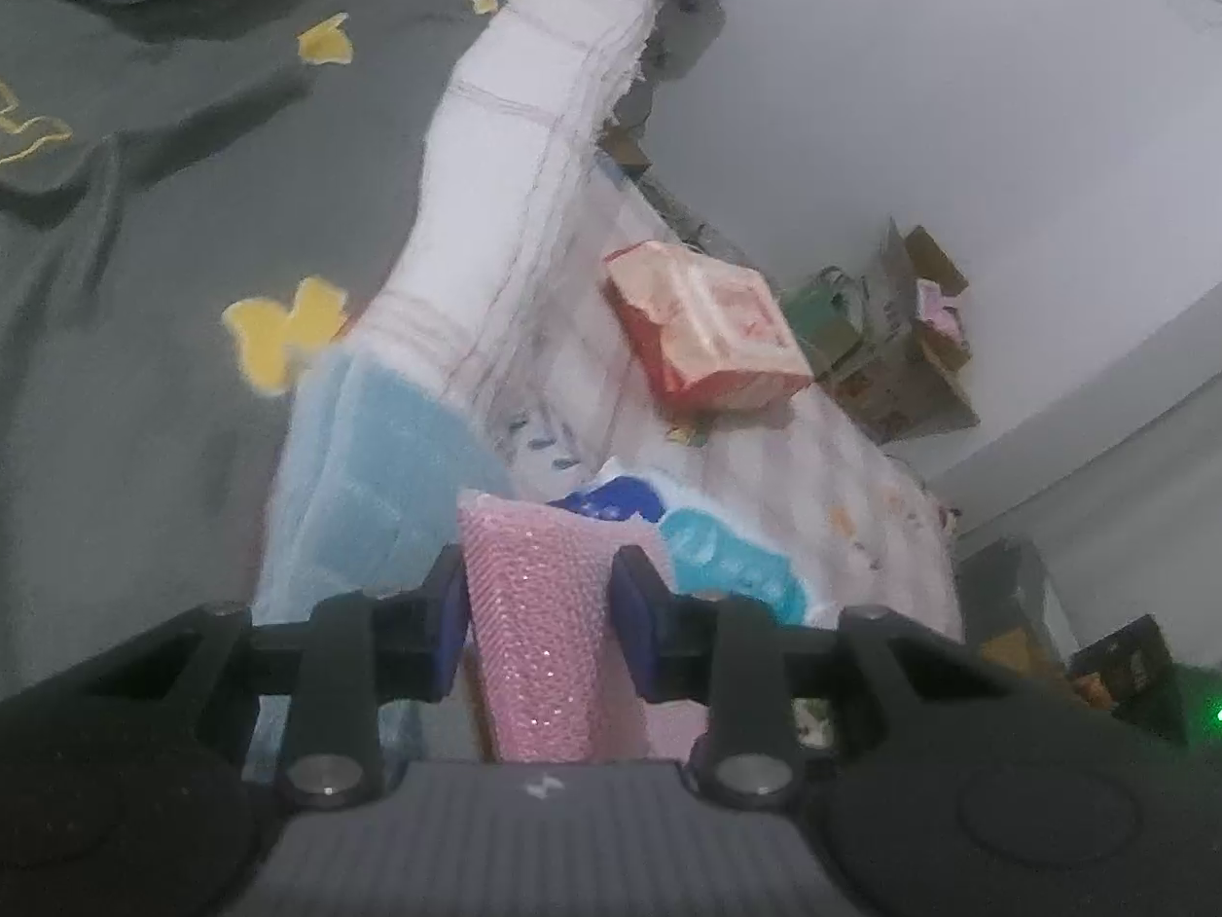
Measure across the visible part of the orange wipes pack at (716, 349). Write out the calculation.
Physical size ≈ 14.2 cm
Endpoints: (666, 242), (748, 417)
Size in the image = √((748 - 666)² + (417 - 242)²) = 193 px
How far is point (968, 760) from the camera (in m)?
0.055
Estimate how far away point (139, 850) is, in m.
0.044
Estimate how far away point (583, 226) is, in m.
0.525
